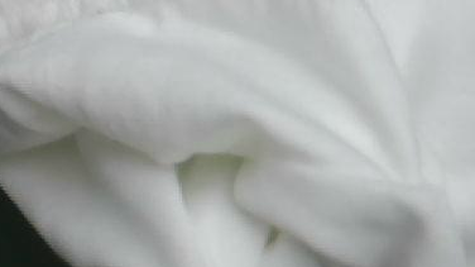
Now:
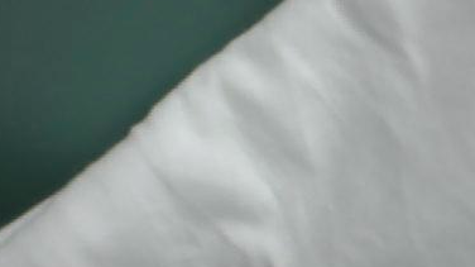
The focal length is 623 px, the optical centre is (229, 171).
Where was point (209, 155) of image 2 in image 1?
out of view
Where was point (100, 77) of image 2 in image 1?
out of view
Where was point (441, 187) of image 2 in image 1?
out of view
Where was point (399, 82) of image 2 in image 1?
out of view
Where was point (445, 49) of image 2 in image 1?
out of view
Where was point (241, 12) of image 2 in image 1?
out of view
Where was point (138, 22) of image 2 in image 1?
out of view
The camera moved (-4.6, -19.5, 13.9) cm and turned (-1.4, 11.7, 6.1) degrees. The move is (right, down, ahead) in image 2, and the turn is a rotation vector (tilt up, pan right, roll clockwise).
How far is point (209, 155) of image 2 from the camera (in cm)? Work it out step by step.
In image 1: out of view, so can't triangulate
Depth by eye ≈ 11.9 cm
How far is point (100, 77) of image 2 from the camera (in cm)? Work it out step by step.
In image 1: out of view, so can't triangulate
Depth by eye ≈ 12.1 cm
